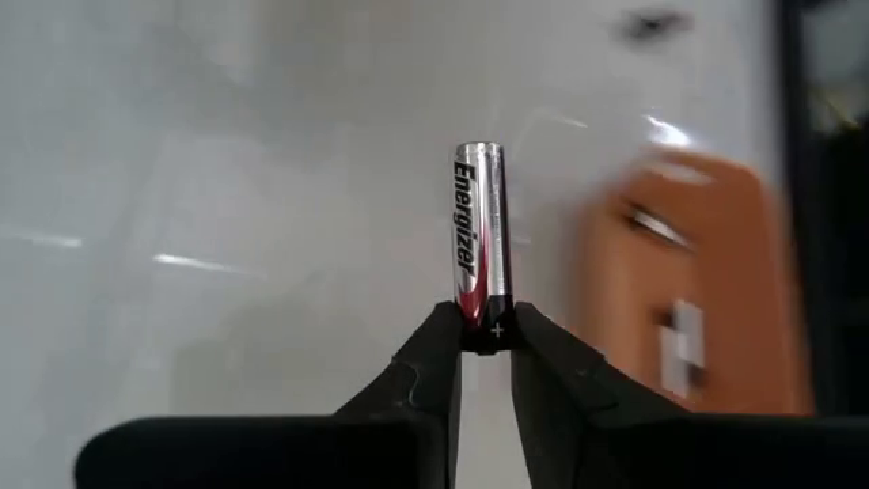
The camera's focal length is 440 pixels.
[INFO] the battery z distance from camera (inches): 4.0
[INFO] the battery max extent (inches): 2.0
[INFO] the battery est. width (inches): 0.5
